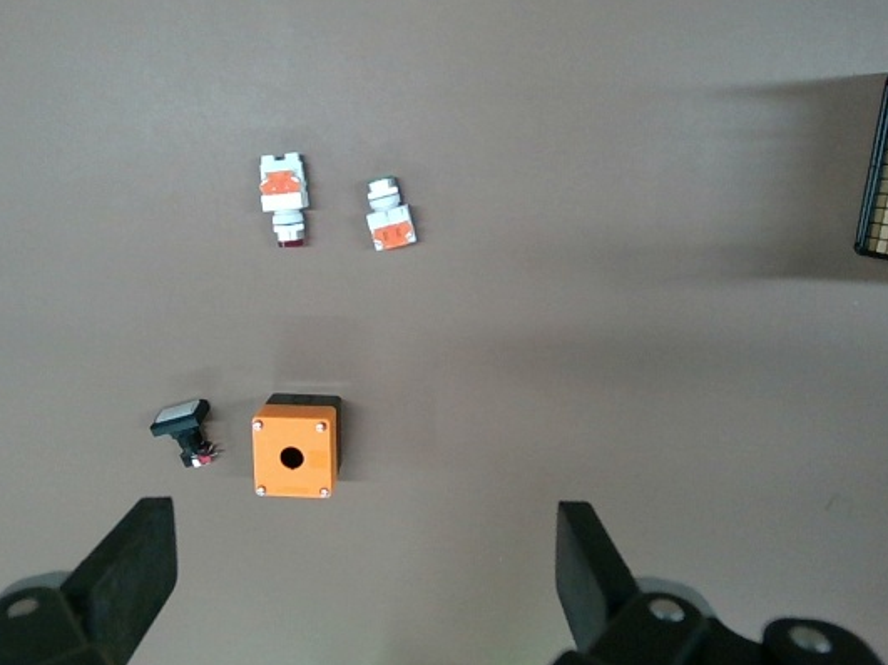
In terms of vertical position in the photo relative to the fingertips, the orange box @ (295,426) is further up.
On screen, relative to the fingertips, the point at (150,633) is lower.
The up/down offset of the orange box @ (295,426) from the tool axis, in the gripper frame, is 0.095 metres down.
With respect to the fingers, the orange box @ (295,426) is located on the left.
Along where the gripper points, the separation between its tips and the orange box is 0.412 metres.
